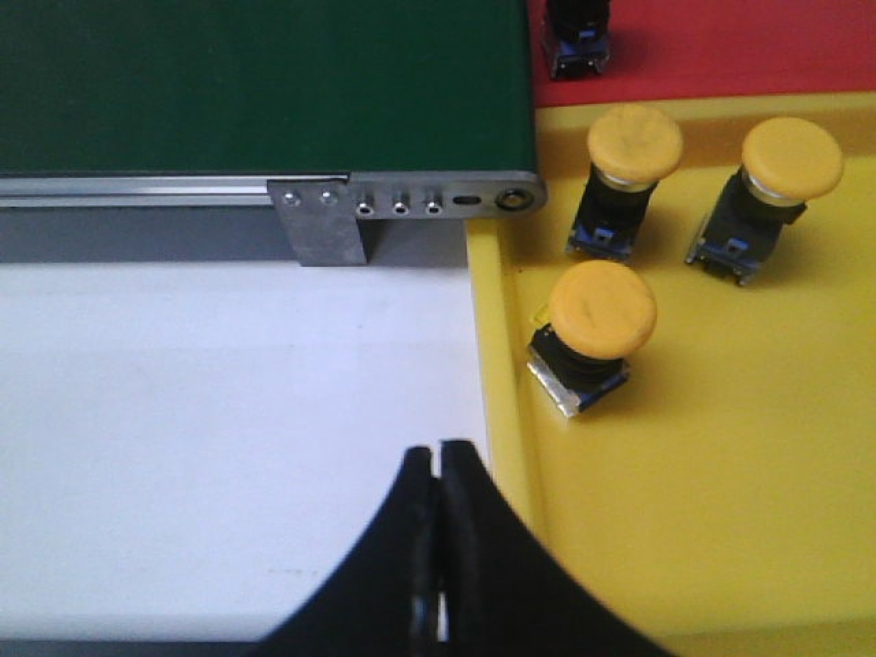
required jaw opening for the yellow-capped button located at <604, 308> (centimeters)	4
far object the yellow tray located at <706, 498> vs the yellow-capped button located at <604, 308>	yellow tray
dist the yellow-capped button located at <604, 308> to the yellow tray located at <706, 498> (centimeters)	11
